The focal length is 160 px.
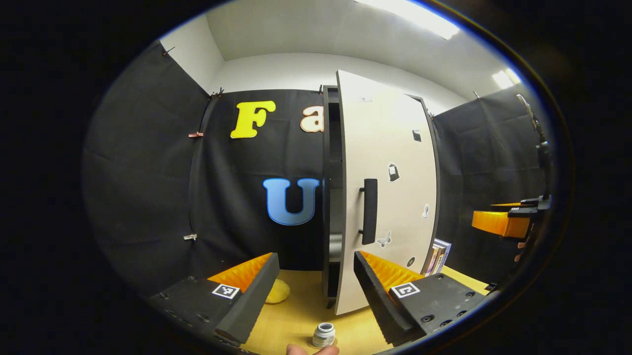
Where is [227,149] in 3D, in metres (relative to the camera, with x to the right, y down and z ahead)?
(-0.530, -0.206, 0.840)

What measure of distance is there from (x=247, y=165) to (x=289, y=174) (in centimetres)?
25.5

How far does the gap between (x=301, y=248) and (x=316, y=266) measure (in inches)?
6.52

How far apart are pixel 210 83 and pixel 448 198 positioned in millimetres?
2204

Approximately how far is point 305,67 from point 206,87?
2.822 ft

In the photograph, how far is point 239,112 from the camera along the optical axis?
2.875 ft

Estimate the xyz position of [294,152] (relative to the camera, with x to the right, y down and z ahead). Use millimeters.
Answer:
(-118, -171, 885)

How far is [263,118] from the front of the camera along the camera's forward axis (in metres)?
0.894

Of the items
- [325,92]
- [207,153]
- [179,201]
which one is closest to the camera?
[325,92]

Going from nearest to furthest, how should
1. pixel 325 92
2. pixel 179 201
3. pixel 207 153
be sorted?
1. pixel 325 92
2. pixel 179 201
3. pixel 207 153

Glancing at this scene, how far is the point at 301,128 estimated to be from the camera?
90.8 centimetres

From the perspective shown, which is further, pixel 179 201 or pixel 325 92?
pixel 179 201

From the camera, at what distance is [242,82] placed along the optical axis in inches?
37.45

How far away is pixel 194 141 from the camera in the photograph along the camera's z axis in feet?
2.535

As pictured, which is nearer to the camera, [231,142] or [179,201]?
[179,201]

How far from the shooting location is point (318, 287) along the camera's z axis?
60.9 centimetres

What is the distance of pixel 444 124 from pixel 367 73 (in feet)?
2.491

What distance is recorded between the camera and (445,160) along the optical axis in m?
0.880

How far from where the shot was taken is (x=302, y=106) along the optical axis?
0.930 m

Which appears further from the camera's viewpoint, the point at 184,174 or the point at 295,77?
the point at 295,77

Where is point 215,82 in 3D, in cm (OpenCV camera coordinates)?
(-87.1, -96.8, 92.6)

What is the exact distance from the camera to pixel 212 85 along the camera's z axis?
92.0 centimetres

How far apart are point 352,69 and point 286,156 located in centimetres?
92.3
